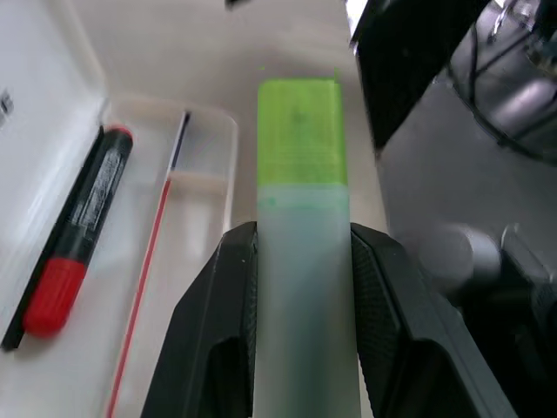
Pixel (386, 403) and pixel (167, 258): which is further from the camera? Tell me briefly.

Probably pixel (167, 258).

the depth at pixel (314, 144)? In centimeters, please. Answer in a sentence.

That's 9.1 centimeters.

Order pixel (389, 308) and pixel (209, 185) by distance to the camera: which is closest? Tell me briefly.

Pixel (389, 308), it seems.

Which one is deeper in the image, pixel (104, 131) or pixel (209, 300)? Answer in a sentence.

That's pixel (104, 131).

